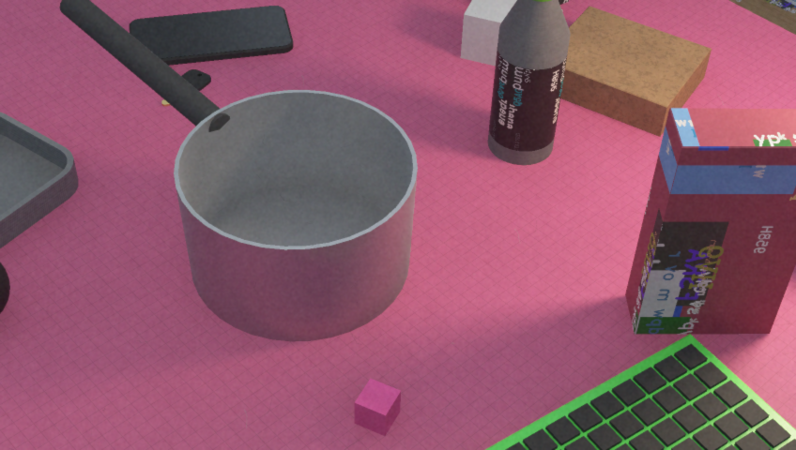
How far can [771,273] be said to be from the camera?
79.3cm

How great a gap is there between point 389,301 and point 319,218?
103 millimetres

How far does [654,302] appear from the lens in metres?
0.810

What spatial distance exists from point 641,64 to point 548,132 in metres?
0.128

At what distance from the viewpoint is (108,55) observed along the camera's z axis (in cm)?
106.1

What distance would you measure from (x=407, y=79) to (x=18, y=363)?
0.430 metres

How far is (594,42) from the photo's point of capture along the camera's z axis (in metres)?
1.037

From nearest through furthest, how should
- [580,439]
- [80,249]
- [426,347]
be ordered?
1. [580,439]
2. [426,347]
3. [80,249]

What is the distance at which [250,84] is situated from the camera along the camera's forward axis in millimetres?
1035

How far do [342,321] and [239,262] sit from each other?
0.090 m

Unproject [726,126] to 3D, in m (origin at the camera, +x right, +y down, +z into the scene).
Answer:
(0.205, -0.062, 0.727)

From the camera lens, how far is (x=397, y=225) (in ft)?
2.605

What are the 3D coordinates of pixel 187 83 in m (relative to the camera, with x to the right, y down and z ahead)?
(-0.158, -0.106, 0.870)

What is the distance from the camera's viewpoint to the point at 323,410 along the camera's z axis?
0.780 meters

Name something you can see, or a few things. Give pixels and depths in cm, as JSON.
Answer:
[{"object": "block", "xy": [377, 407], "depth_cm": 75.4}, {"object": "phone", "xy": [215, 35], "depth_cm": 107.4}]

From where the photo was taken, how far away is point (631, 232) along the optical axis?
91.1cm

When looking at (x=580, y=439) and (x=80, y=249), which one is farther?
(x=80, y=249)

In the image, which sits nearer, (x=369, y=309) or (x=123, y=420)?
(x=123, y=420)
